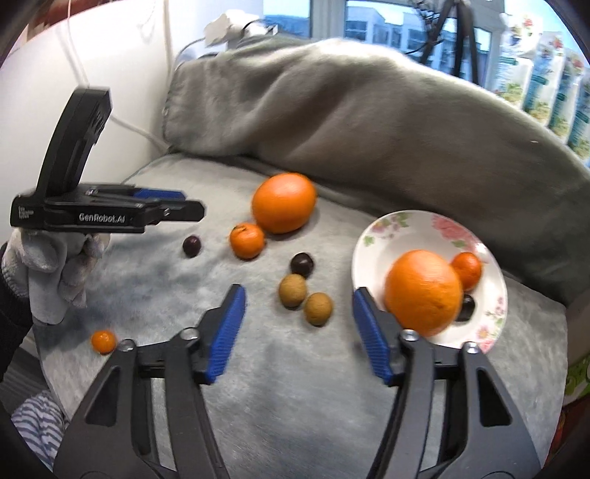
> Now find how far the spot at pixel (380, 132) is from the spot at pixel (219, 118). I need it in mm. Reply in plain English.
In the real scene, the spot at pixel (219, 118) and the spot at pixel (380, 132) are separated by 244 millimeters, point to point.
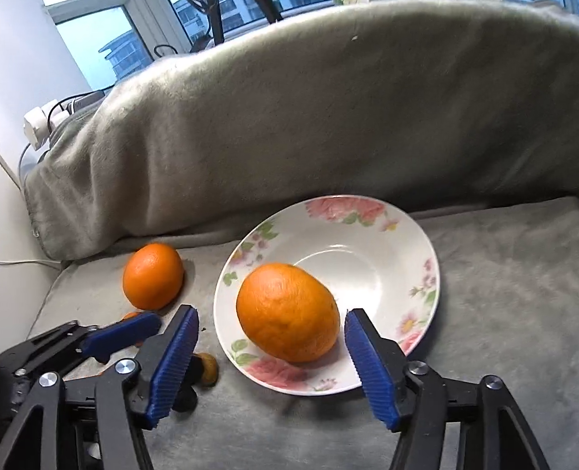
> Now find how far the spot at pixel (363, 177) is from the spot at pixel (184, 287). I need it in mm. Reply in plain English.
In the real scene, the spot at pixel (184, 287) and the spot at pixel (363, 177) are separated by 216 millimeters, point to point.
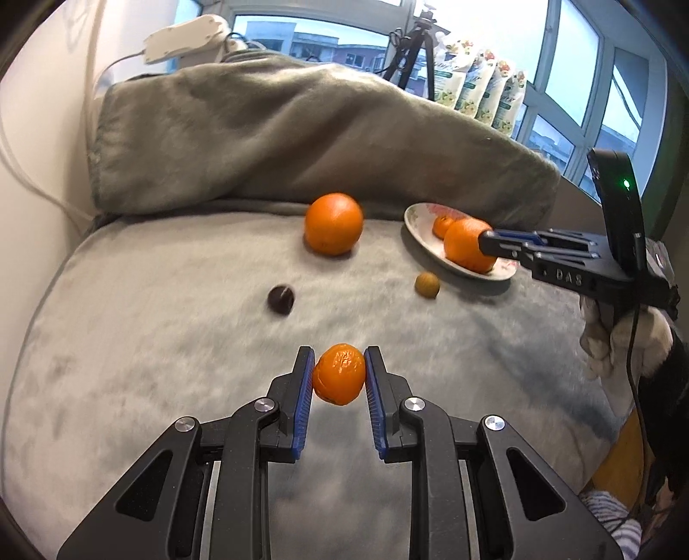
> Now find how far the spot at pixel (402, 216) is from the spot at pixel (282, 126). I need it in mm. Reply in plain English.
In the real scene, the spot at pixel (282, 126) and the spot at pixel (402, 216) are separated by 228 millimeters, point to point.
